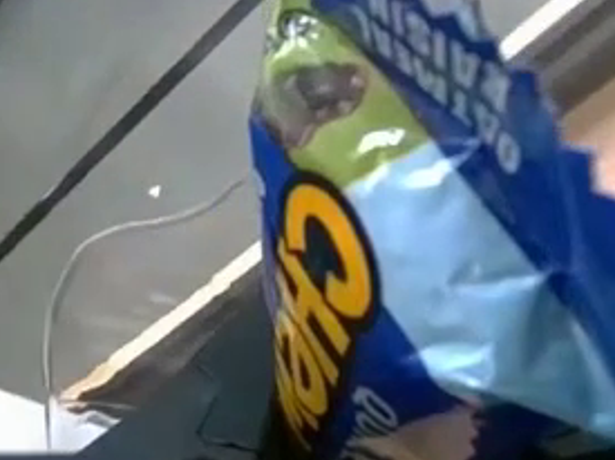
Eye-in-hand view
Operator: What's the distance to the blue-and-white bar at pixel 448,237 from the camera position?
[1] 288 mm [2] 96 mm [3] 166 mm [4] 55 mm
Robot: [4] 55 mm
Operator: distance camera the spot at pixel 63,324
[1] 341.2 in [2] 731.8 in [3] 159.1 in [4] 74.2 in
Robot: [4] 74.2 in
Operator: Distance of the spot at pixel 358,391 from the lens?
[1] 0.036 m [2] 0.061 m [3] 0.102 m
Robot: [2] 0.061 m
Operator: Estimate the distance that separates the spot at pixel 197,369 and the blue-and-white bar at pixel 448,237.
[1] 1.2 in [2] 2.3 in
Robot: [1] 1.2 in
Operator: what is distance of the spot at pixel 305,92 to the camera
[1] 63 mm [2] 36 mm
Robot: [1] 63 mm
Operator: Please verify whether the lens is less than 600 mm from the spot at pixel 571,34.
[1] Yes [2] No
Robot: [1] Yes
